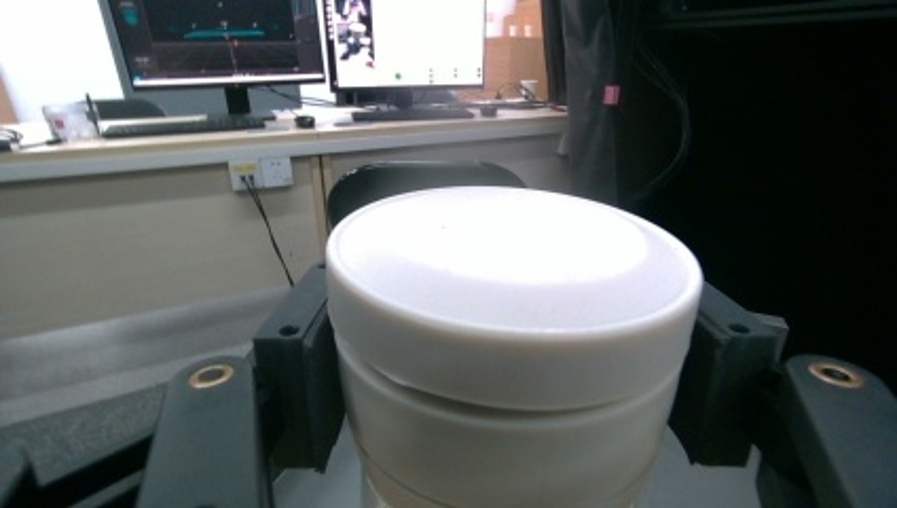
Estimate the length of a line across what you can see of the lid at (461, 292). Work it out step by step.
Real size ~ 5.4 cm
Edge pixels: (327, 279), (692, 315)
Size in the image = sqrt((692 - 327)**2 + (315 - 279)**2) = 367 px
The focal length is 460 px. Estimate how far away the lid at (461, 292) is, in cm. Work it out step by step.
Distance from the camera = focal length * real size / size in the image = 460 * 5.4 / 367 = 6.8 cm
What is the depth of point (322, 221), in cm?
151.8
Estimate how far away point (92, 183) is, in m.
1.208
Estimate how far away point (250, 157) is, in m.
1.349
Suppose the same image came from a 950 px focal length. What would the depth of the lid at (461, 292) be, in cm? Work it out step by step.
Distance from the camera = focal length * real size / size in the image = 950 * 5.4 / 367 = 14.0 cm
